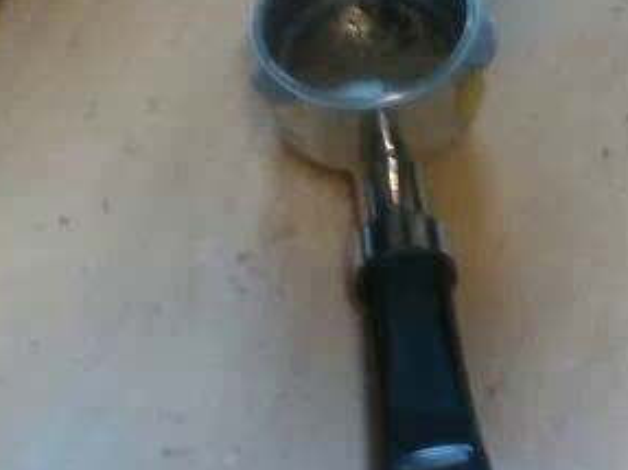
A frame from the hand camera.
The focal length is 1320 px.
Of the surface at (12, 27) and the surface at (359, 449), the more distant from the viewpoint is the surface at (12, 27).
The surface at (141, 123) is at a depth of 37 centimeters.
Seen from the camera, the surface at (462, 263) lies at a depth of 35 centimeters.
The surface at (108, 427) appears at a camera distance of 33 centimeters.
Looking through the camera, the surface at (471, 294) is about 34 centimeters away.
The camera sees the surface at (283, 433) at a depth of 33 centimeters.
